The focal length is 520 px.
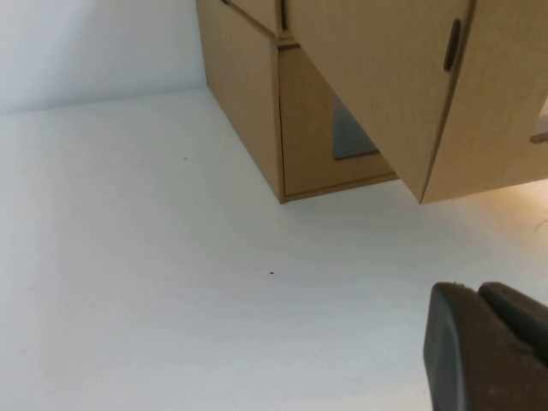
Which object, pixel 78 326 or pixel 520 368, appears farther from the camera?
pixel 78 326

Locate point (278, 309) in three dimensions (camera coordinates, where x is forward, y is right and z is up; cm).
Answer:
(33.4, 0.2, -6.4)

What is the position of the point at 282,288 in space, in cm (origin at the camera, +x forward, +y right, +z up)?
(35.0, 0.4, -5.3)

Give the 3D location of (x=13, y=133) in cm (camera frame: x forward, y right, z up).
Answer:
(56.0, -28.0, 8.2)

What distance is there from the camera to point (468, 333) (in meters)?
0.092

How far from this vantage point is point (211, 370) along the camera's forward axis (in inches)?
11.64

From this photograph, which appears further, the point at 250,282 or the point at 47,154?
the point at 47,154

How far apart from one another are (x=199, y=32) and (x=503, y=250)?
0.400 metres

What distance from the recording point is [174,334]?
318 millimetres

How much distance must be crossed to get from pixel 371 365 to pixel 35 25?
1.556ft

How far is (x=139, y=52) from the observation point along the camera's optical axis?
583mm

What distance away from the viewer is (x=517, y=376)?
3.08 inches

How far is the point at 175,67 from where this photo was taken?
605mm

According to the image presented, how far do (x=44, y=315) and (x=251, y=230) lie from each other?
155mm

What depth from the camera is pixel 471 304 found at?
0.103 m

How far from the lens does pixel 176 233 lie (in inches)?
15.85

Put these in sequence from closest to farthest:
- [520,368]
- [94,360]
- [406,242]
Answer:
1. [520,368]
2. [94,360]
3. [406,242]

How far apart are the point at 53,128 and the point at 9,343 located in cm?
31.3

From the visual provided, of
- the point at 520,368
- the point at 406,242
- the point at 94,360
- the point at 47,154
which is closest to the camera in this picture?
the point at 520,368

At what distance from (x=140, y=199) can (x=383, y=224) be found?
20.3cm

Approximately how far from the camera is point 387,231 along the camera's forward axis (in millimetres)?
400

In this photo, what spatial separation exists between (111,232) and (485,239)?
0.284 meters

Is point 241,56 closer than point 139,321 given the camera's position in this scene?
No
